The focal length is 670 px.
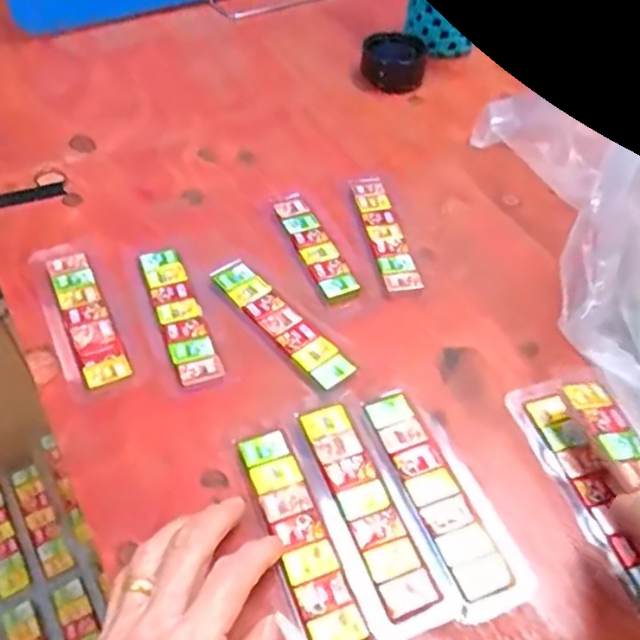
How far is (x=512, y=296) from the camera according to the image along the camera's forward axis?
0.467m

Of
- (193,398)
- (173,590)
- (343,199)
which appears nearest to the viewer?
(173,590)

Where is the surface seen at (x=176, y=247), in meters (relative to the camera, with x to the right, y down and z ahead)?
(-0.104, -0.052, 0.482)

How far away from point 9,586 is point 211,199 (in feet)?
1.273

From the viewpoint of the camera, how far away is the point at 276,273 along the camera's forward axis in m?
0.464

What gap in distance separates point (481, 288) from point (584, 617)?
0.727 feet

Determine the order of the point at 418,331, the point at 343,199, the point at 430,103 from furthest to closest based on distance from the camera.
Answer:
the point at 430,103 → the point at 343,199 → the point at 418,331

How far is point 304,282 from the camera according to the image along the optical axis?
46.0 centimetres

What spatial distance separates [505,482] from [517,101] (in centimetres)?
34.4

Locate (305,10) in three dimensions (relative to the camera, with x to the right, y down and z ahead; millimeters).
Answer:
(-16, -355, 771)

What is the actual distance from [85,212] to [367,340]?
24.2 cm

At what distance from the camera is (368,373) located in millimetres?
410

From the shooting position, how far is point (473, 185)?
0.556 m

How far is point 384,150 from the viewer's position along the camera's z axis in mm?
589

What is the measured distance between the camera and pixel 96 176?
538 millimetres

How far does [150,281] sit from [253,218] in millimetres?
100

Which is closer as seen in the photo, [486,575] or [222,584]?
[222,584]

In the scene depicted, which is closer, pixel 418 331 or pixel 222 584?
pixel 222 584

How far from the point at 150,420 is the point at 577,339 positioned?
0.253 metres

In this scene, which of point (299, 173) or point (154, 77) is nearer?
point (299, 173)

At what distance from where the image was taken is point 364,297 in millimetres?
456

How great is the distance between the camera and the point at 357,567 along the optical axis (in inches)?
12.85

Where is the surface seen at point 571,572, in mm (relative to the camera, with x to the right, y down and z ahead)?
(127, 128, 338)
